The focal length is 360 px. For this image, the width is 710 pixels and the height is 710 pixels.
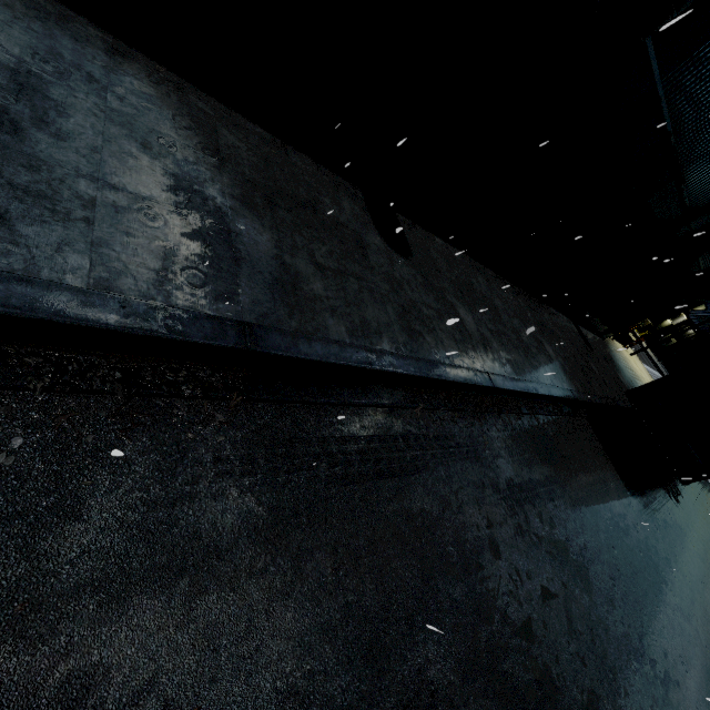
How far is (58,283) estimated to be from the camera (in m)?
2.53

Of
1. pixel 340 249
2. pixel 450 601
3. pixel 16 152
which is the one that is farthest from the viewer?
pixel 340 249

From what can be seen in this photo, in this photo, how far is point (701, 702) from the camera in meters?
6.45

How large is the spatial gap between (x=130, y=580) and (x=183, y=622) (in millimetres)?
438

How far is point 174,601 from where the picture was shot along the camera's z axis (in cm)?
230

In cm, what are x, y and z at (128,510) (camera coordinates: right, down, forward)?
(-152, 104, 238)

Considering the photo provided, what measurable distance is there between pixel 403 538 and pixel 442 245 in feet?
24.1

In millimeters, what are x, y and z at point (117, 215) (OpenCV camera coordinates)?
(-2120, -1240, 3162)

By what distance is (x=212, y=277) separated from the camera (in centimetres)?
353

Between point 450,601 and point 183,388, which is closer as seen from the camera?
point 183,388

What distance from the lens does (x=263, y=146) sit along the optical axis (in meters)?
5.55

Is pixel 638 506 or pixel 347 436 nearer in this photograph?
pixel 347 436

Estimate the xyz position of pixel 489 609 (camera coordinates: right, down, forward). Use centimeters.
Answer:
(156, 296, 412)

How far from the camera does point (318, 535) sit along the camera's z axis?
10.5 ft

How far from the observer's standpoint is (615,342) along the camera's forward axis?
943 inches

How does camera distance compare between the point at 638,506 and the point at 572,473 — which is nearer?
the point at 572,473

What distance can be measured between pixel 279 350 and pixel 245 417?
74 centimetres

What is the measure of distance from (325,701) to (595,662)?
4623 millimetres

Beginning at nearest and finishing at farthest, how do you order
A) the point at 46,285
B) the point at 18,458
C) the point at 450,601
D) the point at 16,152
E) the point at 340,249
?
the point at 18,458
the point at 46,285
the point at 16,152
the point at 450,601
the point at 340,249

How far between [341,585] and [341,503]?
0.69 meters

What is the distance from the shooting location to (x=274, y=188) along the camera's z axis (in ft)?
16.9

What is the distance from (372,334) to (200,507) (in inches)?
118

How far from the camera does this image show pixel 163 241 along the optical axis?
336 centimetres
